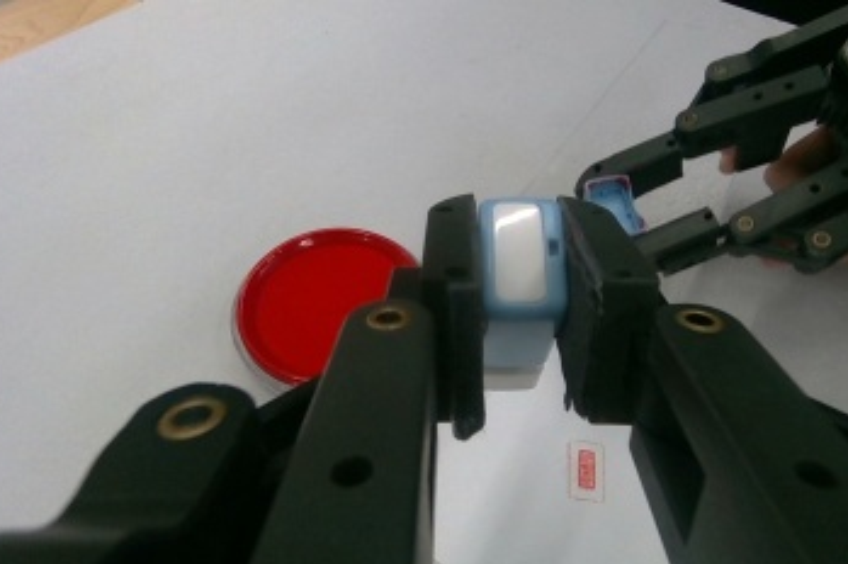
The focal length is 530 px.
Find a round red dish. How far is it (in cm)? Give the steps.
Location: (321, 273)
Opposite edges: (251, 361), (365, 231)
Span in pixels = sqrt((365 - 251)^2 + (361 - 231)^2) = 173 px
Physical span ≈ 7.2 cm
Distance from the camera = focal length * physical span / span in pixels = 530 * 7.2 / 173 = 22.1 cm
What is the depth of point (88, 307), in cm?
21.7
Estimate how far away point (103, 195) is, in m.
0.25
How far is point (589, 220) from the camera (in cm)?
10.4
